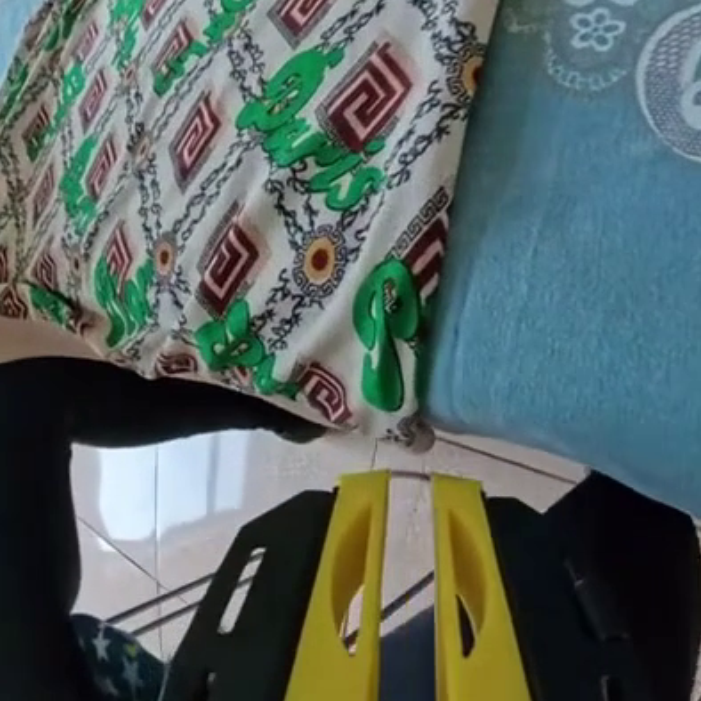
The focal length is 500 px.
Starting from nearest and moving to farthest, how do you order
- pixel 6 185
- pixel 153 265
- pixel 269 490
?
pixel 153 265 < pixel 6 185 < pixel 269 490

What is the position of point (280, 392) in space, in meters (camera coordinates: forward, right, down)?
(0.294, -0.041, 0.023)

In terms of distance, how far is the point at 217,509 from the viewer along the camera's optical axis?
1.478m

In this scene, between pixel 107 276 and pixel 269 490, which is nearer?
pixel 107 276

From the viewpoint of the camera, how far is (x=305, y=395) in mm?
284

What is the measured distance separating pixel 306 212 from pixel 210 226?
3.10 inches

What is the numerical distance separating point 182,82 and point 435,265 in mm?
277

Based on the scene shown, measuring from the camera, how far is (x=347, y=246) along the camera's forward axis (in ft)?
0.820

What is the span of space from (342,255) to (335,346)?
0.150 feet

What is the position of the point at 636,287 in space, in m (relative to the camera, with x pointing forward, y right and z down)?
(0.176, 0.108, -0.030)

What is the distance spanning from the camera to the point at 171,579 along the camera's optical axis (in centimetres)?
164.4

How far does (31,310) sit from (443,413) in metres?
0.515

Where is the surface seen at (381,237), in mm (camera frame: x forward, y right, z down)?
(236, 14, -53)

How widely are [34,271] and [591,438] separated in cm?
55.8

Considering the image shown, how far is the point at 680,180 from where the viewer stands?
0.169m

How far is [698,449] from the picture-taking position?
0.164 meters

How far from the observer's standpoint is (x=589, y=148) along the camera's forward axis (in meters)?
0.193

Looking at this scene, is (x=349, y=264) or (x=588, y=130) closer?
(x=588, y=130)

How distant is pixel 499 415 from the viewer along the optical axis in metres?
0.221

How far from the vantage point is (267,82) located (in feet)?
0.992

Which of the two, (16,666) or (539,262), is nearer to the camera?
(539,262)

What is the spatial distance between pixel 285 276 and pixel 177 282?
0.339ft

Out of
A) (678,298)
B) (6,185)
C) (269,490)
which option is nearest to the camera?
(678,298)
